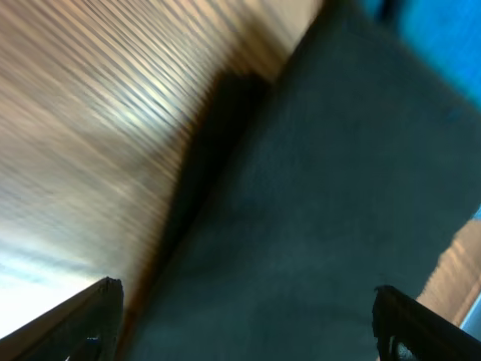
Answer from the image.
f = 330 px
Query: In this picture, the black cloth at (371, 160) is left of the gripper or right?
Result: Right.
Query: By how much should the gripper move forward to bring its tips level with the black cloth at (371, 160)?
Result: Around 0.055 meters to go.
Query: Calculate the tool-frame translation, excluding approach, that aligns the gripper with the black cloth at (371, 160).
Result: You'd move 0.053 meters to the right and 0.020 meters up.
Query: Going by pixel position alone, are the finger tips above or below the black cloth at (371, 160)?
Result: In the image, the finger tips are below the black cloth at (371, 160).
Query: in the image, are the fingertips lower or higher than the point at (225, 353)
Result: The fingertips are higher in the image.
